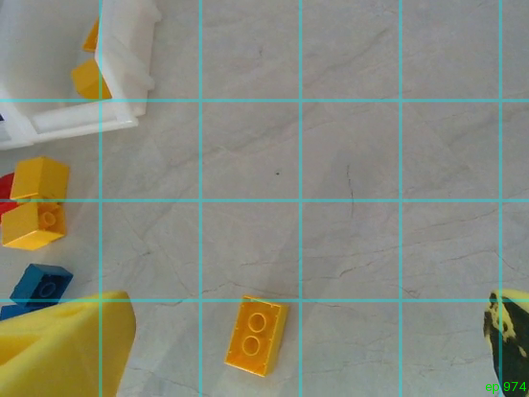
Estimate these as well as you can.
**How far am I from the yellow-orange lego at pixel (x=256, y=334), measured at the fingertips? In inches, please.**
7.8 inches.

